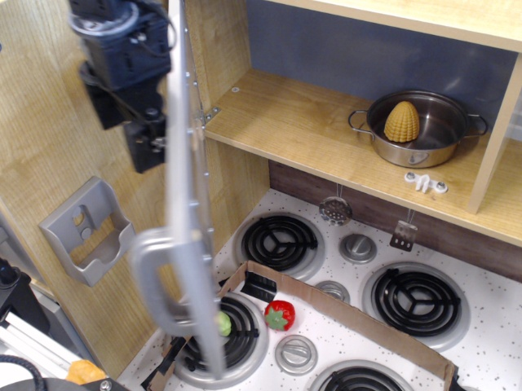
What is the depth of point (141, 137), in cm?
32.6
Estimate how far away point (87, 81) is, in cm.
35.3
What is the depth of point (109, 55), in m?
0.301
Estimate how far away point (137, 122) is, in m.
0.324
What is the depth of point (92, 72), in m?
0.355
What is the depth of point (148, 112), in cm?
31.0
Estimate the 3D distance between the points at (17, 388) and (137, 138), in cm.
16.2
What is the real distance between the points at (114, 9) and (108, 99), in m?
0.105
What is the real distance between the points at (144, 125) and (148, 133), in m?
0.006
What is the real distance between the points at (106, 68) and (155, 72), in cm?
3.5
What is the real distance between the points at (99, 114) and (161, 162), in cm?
6.3
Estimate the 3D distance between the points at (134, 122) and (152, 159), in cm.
4.2
